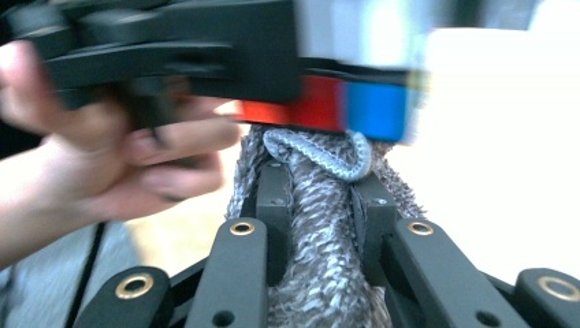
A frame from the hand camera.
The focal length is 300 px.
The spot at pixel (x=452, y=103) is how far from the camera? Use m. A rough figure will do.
0.34 metres.

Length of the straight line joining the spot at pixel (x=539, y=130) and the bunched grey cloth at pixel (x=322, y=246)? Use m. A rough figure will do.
approx 0.30 metres

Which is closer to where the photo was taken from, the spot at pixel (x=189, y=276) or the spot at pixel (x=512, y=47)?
The spot at pixel (x=189, y=276).

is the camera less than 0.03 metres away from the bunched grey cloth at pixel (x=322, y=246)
no

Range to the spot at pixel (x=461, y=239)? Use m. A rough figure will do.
Around 0.20 metres.

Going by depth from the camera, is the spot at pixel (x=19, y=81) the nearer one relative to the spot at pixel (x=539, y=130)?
yes

